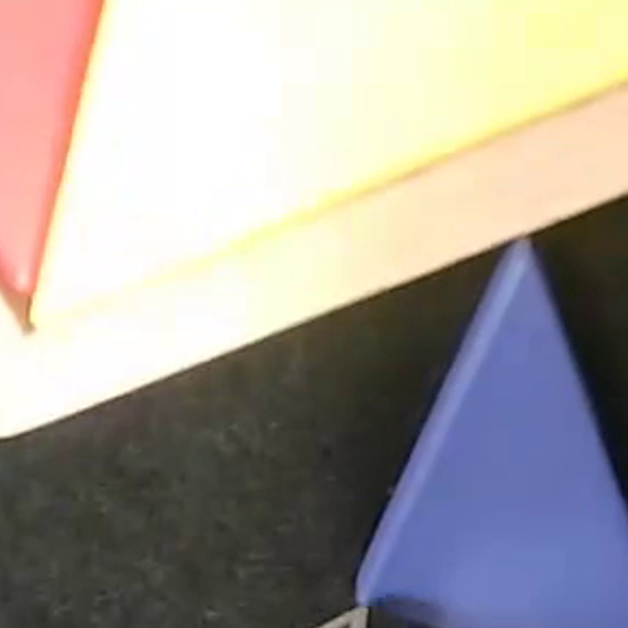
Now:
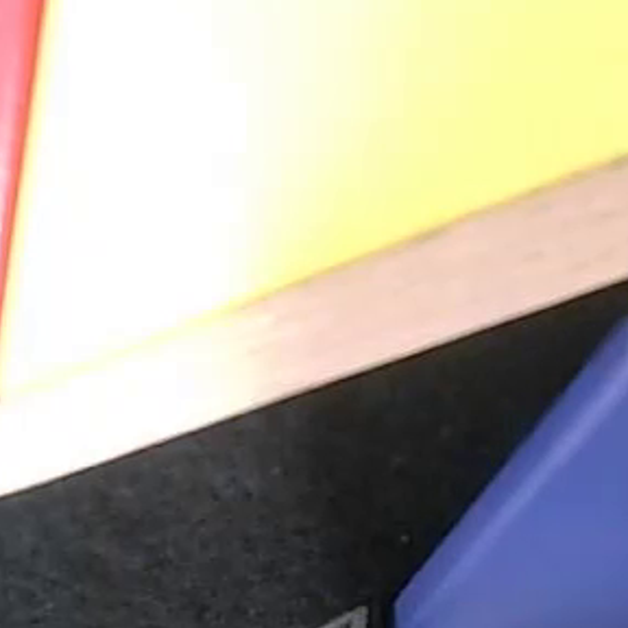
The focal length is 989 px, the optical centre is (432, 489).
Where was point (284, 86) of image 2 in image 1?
[301, 41]
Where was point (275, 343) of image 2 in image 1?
[282, 286]
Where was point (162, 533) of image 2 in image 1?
[165, 489]
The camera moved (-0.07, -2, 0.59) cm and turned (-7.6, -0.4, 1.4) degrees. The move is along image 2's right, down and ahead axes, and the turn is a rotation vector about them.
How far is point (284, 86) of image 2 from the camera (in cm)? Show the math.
In image 1: (301, 41)
Lens distortion: small
With the camera's turn undone = (301, 41) rotated by (7.6, 0.4, -1.4) degrees = (285, -124)
Parallax in y = -124 - 86 = -210 px
Pixels from centre = -124 - 489 = -613 px
Depth = (focal length × move down - pixels from centre × move ahead) / parallax = (989 × (-2) - (-613) × 0.59) / (-210) = (-1978 - (-361.67)) / (-210) = -1616.33 / (-210) = 7.7 cm
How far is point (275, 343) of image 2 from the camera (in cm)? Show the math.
In image 1: (282, 286)
Lens distortion: small
With the camera's turn undone = (282, 286) rotated by (7.6, 0.4, -1.4) degrees = (277, 149)
Parallax in y = 149 - 343 = -194 px
Pixels from centre = 149 - 489 = -340 px
Depth = (focal length × move down - pixels from centre × move ahead) / parallax = (989 × (-2) - (-340) × 0.59) / (-194) = (-1978 - (-200.6)) / (-194) = -1777.4 / (-194) = 9.2 cm
